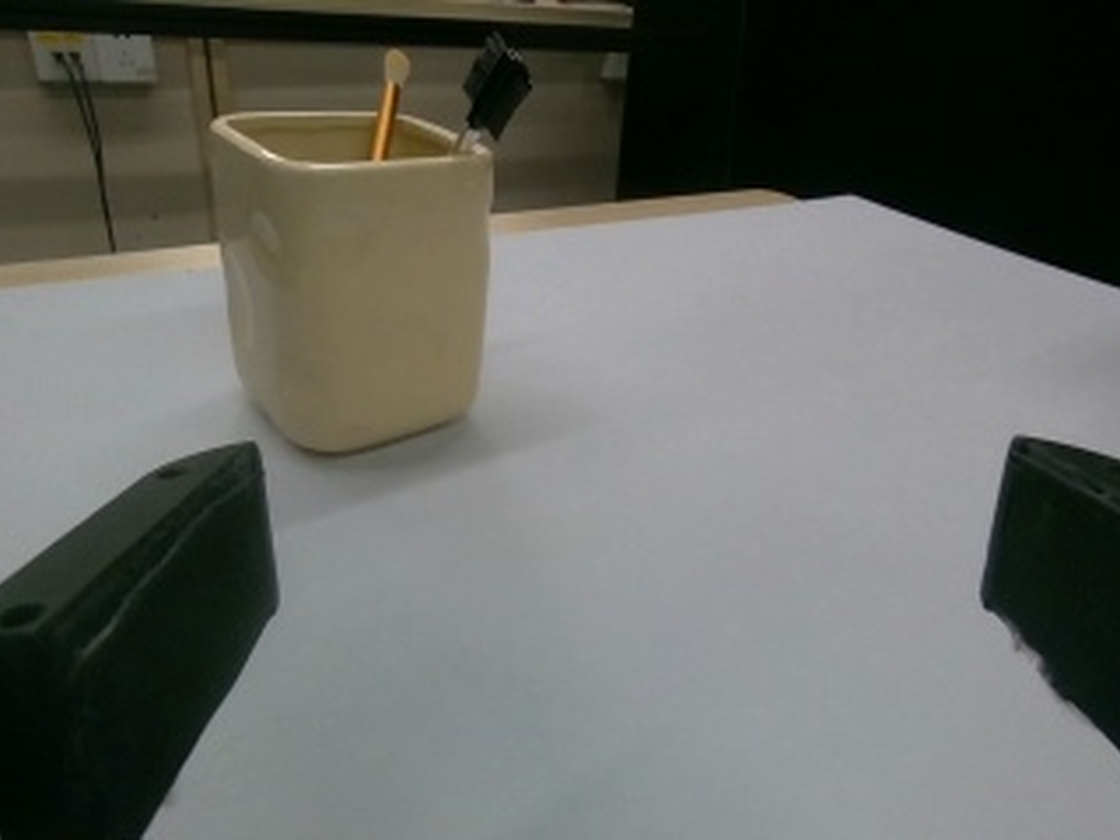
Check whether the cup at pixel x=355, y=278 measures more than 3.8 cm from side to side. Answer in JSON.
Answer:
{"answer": true}
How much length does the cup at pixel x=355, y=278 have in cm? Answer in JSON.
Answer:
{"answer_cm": 13.7}
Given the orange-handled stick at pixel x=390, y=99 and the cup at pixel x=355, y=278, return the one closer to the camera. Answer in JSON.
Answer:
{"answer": "cup"}
